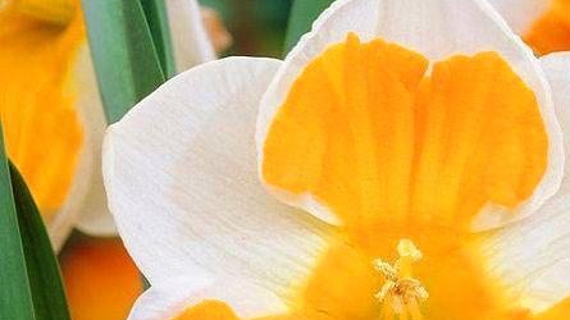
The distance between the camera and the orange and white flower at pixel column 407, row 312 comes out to 33.2 cm.
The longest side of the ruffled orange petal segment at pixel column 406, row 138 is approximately 4.1 cm.
